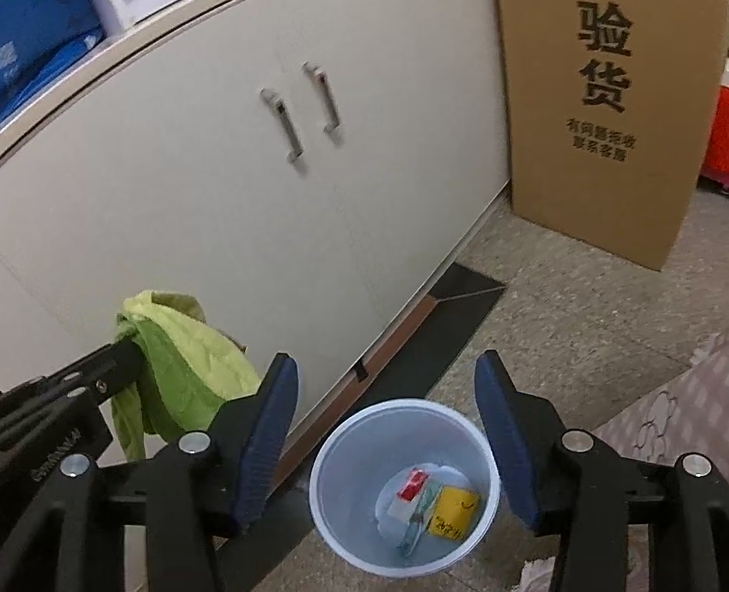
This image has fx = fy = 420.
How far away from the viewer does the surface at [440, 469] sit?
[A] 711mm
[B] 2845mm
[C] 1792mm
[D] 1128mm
A
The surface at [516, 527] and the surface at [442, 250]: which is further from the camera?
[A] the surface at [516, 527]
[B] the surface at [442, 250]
B
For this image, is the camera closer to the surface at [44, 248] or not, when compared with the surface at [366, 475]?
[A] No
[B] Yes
B
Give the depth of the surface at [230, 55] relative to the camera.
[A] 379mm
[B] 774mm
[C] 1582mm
A
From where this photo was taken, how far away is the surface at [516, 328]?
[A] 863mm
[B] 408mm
A
